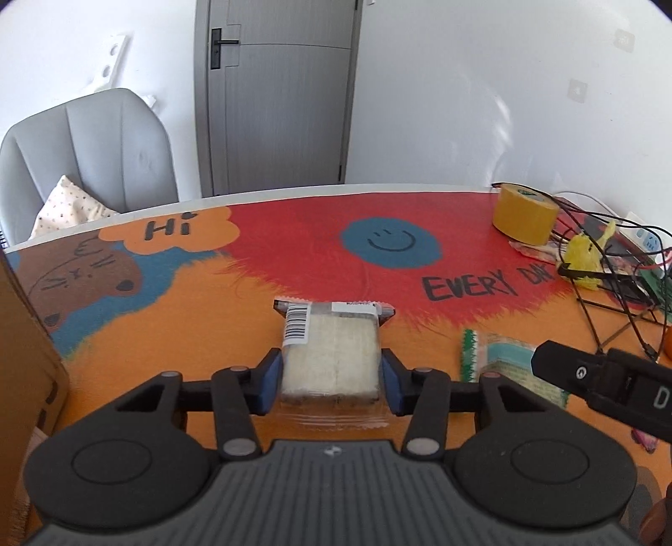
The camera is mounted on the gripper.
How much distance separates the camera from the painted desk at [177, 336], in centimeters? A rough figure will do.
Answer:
18 centimeters
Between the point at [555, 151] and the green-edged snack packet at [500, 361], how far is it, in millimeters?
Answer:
696 millimeters
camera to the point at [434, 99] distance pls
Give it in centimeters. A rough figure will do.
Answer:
94 centimeters
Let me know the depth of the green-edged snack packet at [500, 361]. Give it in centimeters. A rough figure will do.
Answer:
15 centimeters
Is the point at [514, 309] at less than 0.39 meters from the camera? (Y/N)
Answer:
Y
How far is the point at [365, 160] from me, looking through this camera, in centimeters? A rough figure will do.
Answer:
155 centimeters
